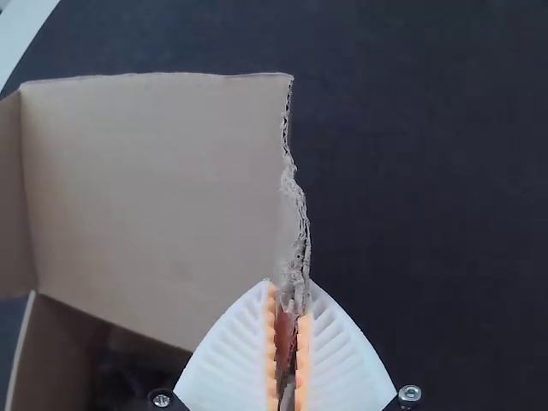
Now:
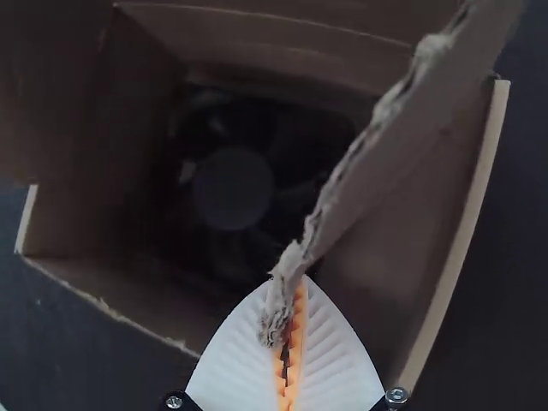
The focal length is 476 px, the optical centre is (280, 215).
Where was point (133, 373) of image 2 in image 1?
out of view
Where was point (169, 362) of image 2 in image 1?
out of view
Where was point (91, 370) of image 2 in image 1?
out of view
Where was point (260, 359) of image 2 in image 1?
moved
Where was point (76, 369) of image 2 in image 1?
out of view
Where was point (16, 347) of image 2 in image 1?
out of view
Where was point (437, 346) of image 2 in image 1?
out of view
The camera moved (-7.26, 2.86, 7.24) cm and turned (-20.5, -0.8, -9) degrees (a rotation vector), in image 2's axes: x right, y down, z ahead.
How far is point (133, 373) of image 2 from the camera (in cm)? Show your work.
Same point in image 1: out of view, so can't triangulate
Depth: about 25.8 cm
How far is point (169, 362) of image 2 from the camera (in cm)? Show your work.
Same point in image 1: out of view, so can't triangulate
Depth: about 25.3 cm
